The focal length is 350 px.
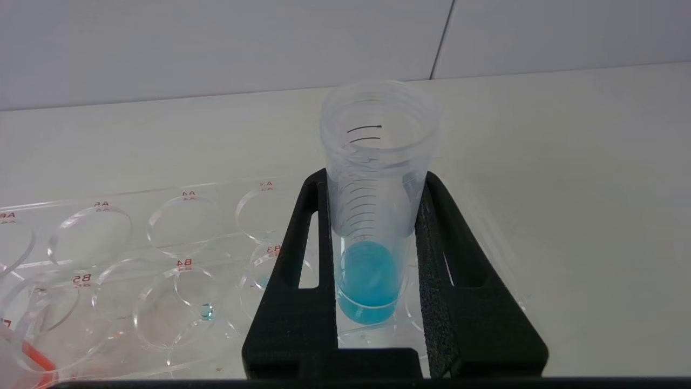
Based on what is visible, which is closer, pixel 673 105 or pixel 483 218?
pixel 483 218

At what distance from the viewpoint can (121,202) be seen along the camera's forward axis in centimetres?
24.9

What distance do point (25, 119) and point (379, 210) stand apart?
0.341 m

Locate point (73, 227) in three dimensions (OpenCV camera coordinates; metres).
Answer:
(-0.182, 0.024, 0.234)

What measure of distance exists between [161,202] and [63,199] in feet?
0.228

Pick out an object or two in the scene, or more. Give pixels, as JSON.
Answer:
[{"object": "clear tube rack", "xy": [161, 260]}]

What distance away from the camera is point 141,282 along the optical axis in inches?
8.24

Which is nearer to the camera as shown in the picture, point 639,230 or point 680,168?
point 639,230

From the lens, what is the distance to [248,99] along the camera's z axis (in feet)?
1.066

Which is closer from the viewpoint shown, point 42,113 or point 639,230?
point 639,230

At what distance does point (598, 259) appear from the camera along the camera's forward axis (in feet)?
0.804

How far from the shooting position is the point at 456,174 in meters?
0.284

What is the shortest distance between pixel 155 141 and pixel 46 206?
0.286ft

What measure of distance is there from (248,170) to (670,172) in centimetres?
36.6

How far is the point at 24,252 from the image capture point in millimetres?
221

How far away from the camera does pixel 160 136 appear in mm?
290

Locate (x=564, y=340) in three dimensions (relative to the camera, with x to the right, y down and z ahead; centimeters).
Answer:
(13.4, 8.9, 20.8)

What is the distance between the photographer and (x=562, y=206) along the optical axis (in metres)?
0.273
